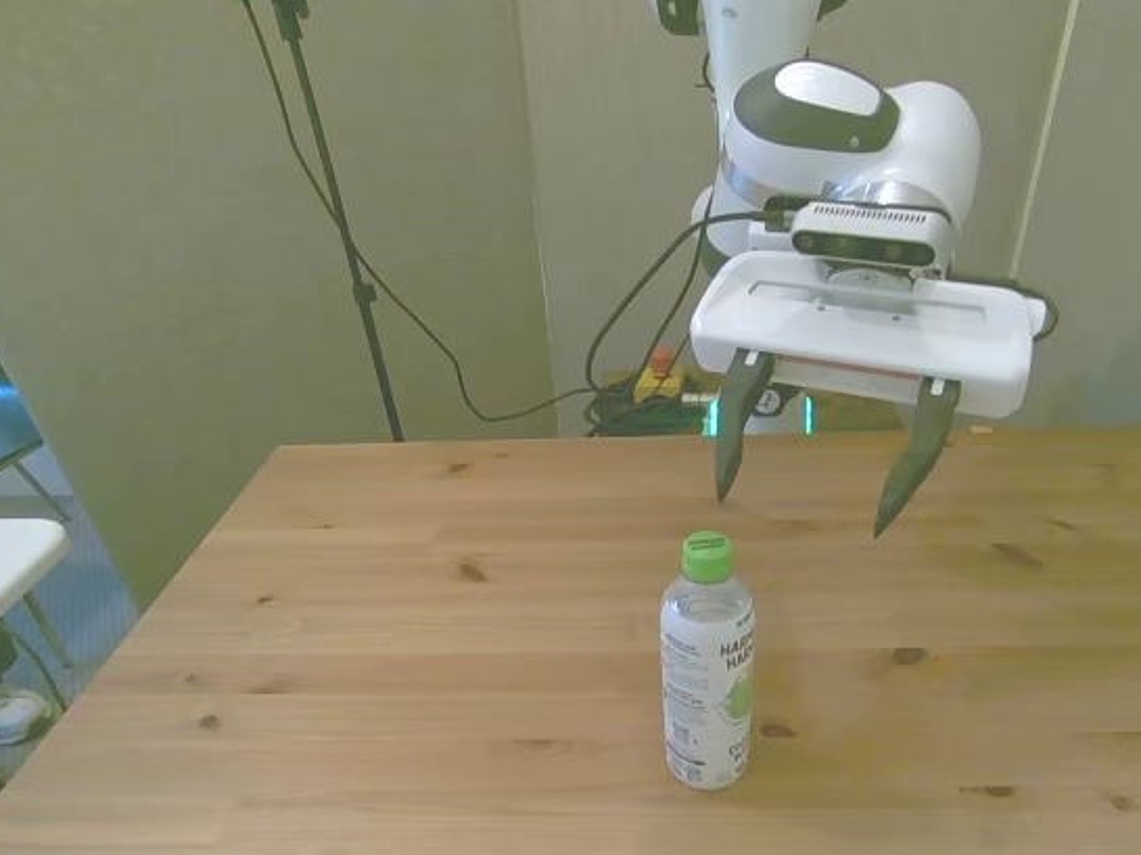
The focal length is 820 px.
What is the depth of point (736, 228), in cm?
59.2
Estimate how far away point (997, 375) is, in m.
0.449
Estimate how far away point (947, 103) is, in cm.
55.8
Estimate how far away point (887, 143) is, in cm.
52.3
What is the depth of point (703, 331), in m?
0.511
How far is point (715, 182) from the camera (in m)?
0.588
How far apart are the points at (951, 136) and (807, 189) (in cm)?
9.9
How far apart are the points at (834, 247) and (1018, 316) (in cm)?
11.7
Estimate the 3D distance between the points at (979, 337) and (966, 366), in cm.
2.4
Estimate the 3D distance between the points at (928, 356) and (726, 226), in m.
0.204
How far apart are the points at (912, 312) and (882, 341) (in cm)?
3.1
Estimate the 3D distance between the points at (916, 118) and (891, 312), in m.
0.155
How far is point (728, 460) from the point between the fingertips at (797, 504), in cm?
4.6
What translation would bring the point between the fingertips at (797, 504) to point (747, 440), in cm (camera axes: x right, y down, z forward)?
-2.4, -3.7, 2.9
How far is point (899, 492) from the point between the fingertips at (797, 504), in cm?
5.4
